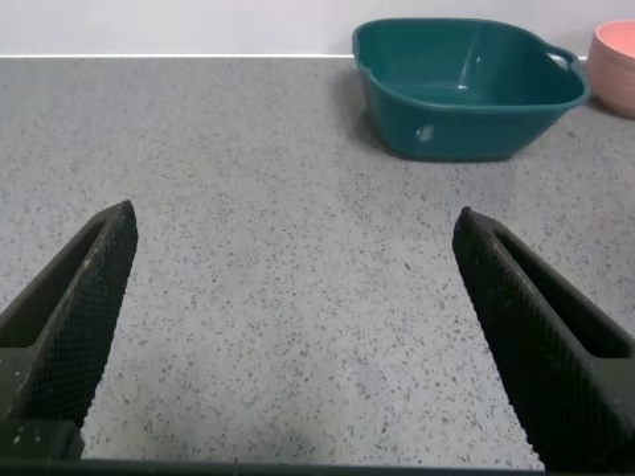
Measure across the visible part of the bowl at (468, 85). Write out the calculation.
True size ≈ 20.1 cm
Edge pixels: (364, 89), (588, 89)
Size in the image = 588 - 364 = 224 px
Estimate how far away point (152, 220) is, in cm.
38.0
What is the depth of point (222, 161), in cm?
44.0
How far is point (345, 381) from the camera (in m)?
0.277
